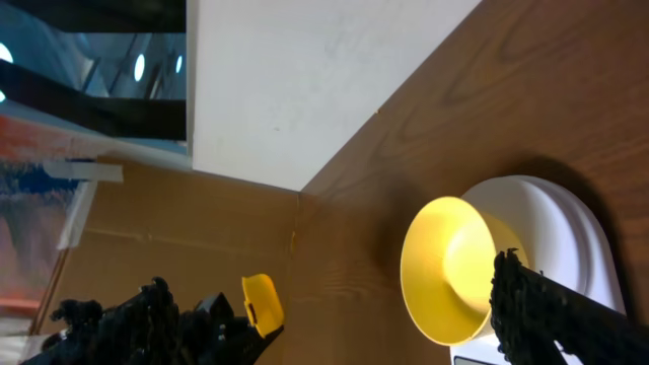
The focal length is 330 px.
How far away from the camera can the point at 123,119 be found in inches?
35.14

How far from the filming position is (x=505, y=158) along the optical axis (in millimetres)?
335

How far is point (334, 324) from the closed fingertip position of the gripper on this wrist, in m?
0.600

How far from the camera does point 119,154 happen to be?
3.091 ft

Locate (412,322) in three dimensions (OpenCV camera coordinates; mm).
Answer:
(117, 183, 421)

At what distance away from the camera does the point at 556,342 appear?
6.3 cm

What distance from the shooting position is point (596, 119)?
0.846 ft

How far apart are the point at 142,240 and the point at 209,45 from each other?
60.2 cm

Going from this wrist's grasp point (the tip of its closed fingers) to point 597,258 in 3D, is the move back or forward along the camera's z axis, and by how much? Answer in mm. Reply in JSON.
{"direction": "forward", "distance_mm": 121}

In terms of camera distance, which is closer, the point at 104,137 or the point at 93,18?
the point at 93,18

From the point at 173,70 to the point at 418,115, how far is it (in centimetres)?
49.9

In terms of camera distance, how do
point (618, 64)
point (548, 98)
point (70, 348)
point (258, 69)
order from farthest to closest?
point (258, 69)
point (548, 98)
point (618, 64)
point (70, 348)

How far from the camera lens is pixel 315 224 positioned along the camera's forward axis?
87.5 cm

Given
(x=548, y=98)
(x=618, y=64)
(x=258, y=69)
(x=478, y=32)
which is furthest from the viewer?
(x=258, y=69)

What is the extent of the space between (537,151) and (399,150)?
9.93 inches

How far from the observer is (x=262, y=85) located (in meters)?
0.622

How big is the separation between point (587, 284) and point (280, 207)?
910 mm

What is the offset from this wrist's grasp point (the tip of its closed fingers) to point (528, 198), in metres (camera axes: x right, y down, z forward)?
(0.162, -0.021, 0.159)

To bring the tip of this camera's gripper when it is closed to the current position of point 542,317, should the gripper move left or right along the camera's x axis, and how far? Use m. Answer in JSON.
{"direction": "right", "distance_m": 0.048}

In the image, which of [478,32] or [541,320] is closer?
[541,320]

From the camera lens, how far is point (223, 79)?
61.6 centimetres

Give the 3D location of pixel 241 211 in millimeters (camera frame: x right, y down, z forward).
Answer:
(-246, 95, 1020)

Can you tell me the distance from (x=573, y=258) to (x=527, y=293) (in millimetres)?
186

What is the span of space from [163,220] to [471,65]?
0.857 meters

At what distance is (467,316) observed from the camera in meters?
0.286

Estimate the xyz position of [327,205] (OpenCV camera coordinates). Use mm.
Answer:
(15, 62, 828)

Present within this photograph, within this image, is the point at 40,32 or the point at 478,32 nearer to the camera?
the point at 478,32
